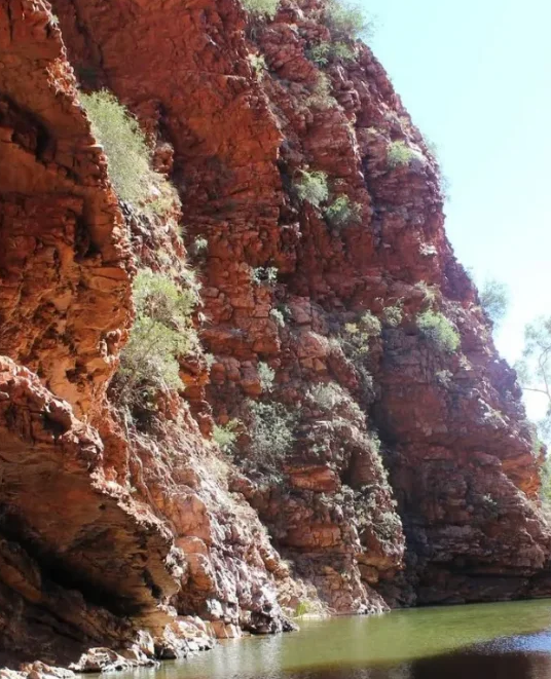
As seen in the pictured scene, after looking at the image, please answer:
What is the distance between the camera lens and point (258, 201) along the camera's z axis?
150ft

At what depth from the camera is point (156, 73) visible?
44.5 metres

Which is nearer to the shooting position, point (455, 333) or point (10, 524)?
point (10, 524)

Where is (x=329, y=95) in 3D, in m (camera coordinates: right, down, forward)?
(3.09, -14.00, 53.43)

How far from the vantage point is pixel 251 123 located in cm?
4570

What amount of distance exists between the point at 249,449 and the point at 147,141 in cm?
1478

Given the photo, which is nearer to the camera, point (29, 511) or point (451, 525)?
point (29, 511)

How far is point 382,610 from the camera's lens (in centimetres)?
4097

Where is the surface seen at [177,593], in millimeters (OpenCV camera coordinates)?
(-2852, 7364, 27857)

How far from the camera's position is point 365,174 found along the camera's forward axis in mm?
54480

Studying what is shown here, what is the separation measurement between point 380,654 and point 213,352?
21.9 metres

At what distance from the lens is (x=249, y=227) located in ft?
147

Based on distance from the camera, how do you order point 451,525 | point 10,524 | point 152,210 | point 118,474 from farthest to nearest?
1. point 451,525
2. point 152,210
3. point 118,474
4. point 10,524

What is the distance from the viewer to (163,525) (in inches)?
964

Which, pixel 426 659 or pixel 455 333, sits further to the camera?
pixel 455 333

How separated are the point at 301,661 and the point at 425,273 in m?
34.5

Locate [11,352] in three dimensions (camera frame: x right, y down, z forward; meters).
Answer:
(-5.74, 0.28, 20.64)

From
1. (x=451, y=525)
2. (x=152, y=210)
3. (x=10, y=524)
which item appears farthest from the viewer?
(x=451, y=525)

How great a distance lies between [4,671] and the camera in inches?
723

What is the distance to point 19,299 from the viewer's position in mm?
20147

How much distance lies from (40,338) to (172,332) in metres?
12.6

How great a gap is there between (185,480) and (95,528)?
34.8 feet

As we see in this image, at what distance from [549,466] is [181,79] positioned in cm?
3674
